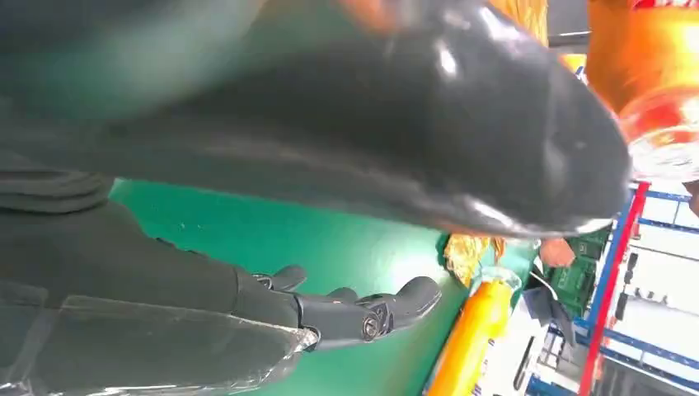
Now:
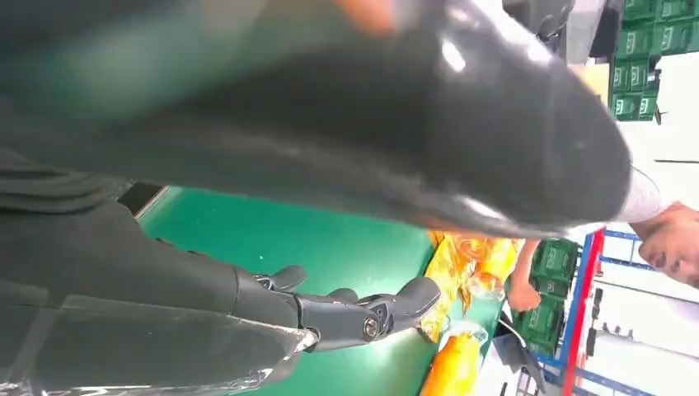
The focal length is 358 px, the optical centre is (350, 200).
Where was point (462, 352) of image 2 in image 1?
[494, 297]
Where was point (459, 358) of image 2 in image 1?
[491, 302]
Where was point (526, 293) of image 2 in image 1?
[559, 248]
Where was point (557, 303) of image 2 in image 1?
[589, 265]
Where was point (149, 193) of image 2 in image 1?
hidden
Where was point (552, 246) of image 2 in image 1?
hidden
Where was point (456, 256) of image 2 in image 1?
hidden
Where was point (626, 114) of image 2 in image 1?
hidden
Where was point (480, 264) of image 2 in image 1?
hidden
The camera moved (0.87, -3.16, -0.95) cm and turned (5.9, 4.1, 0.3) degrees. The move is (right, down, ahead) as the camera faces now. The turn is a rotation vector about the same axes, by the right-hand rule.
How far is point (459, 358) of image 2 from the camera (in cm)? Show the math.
Match in image 1: (491, 302)
Lens distortion: small
Corrected for the turn = (491, 302) rotated by (-5.9, -4.1, -0.3) degrees = (467, 339)
Shift in y = 339 - 358 = -19 px
Pixels from centre = 339 - 200 = 139 px
Depth = (focal length · move down - pixels from centre · move ahead) / shift = (358 · (-3.16) - 139 · (-0.95)) / (-19) = (-1131.28 - (-132.05)) / (-19) = -999.23 / (-19) = 52.6 cm
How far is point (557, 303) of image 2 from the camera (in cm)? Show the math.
Match in image 1: (589, 265)
Lens distortion: small
Corrected for the turn = (589, 265) rotated by (-5.9, -4.1, -0.3) degrees = (559, 299)
Shift in y = 299 - 303 = -4 px, too small to triangulate
Depth ≈ 245.6 cm
